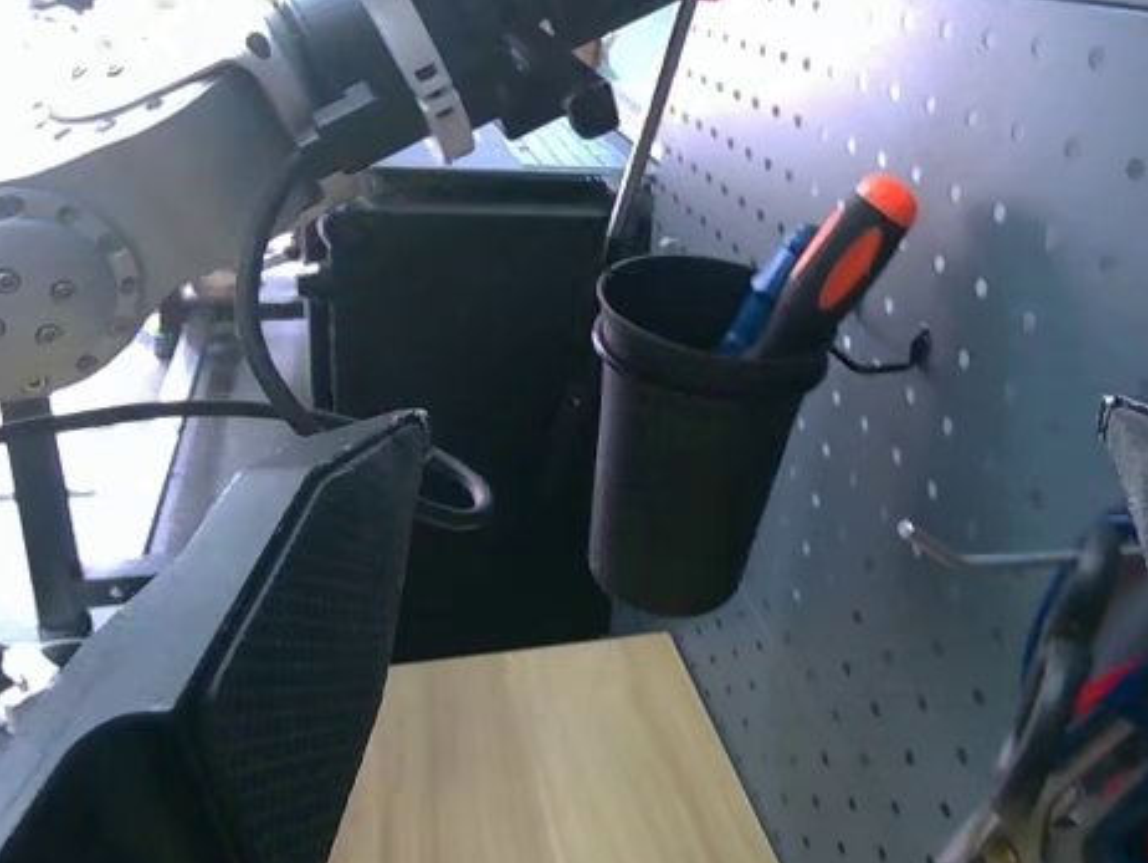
Input: What is the true length of the red-handled screwdriver at (843, 262), not its size in pixels? No need to be exact. Use a full sentence.
Output: Measured end to end, the red-handled screwdriver at (843, 262) is approximately 68 millimeters.
Input: Can I get the width of the red-handled screwdriver at (843, 262)? No need to be exact. Use a full sentence.
Output: The true width of the red-handled screwdriver at (843, 262) is 23 millimeters.
